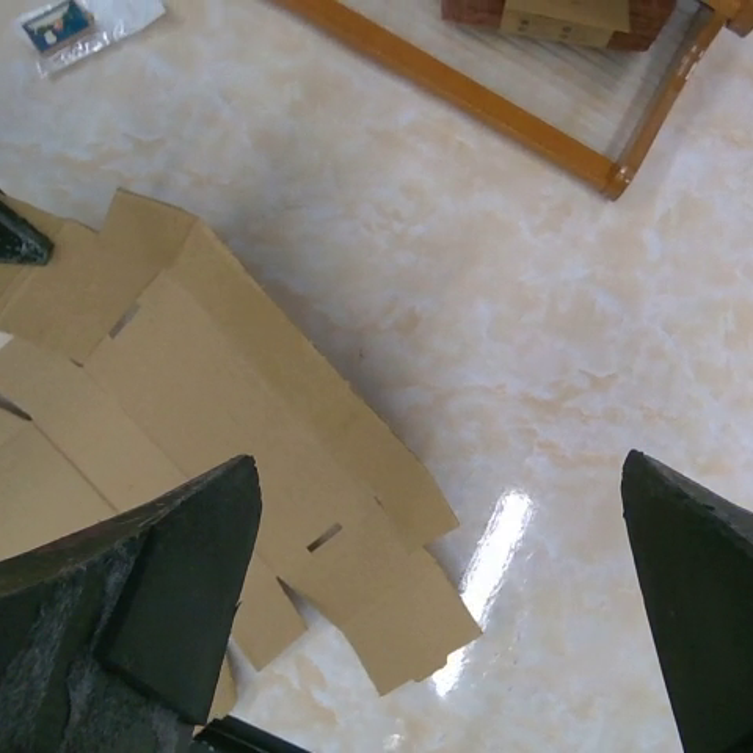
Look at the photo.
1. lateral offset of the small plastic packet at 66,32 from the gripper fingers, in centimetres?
Left: 25.7 centimetres
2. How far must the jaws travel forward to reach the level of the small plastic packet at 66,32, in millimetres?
362 millimetres
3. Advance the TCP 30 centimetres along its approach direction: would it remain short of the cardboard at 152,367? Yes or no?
No
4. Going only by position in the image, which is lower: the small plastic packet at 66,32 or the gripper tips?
The gripper tips
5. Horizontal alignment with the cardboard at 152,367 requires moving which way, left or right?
Left
